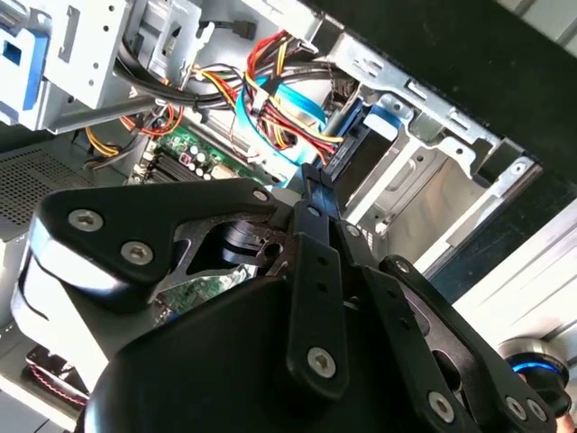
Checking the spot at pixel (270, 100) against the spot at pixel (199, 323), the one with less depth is the spot at pixel (199, 323).
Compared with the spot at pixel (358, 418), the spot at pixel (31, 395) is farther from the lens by 10.0 inches.
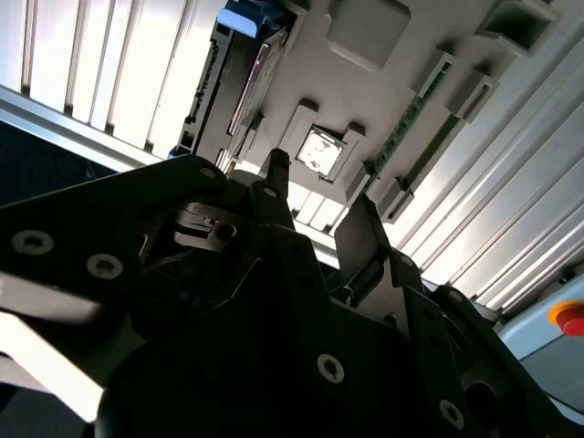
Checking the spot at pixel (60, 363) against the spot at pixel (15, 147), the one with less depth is the spot at pixel (60, 363).
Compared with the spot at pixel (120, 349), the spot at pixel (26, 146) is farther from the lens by 47.5 inches.
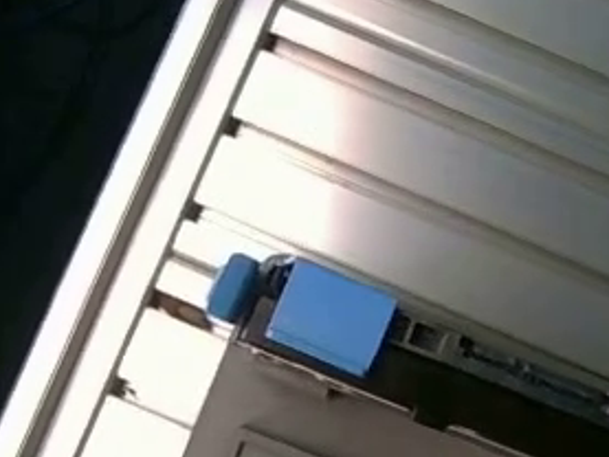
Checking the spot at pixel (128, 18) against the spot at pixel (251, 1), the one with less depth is the spot at pixel (251, 1).
